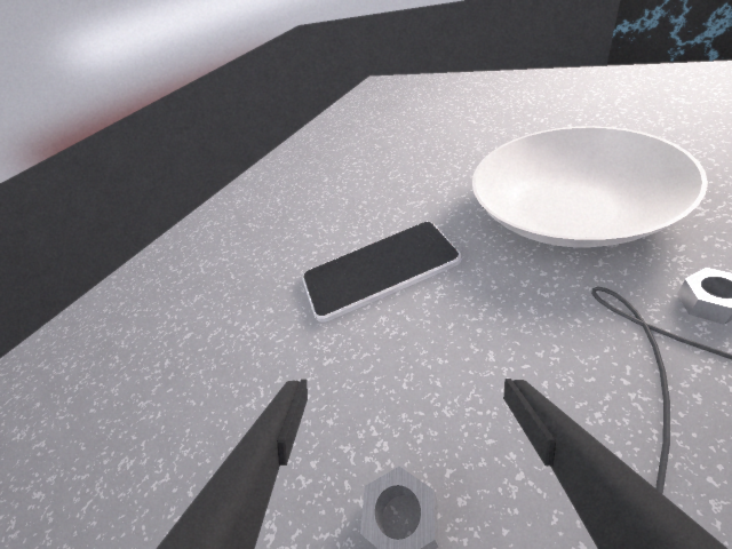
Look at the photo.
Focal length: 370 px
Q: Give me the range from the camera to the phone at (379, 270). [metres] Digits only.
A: 0.344
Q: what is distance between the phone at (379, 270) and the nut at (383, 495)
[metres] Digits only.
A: 0.189
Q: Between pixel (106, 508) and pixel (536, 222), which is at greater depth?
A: pixel (536, 222)
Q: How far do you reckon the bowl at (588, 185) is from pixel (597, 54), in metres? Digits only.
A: 2.504
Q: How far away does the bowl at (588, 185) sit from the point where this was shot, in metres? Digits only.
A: 0.366
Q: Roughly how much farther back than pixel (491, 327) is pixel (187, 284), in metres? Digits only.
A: 0.130
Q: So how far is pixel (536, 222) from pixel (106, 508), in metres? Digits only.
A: 0.412
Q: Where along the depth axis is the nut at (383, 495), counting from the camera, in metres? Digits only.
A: 0.206
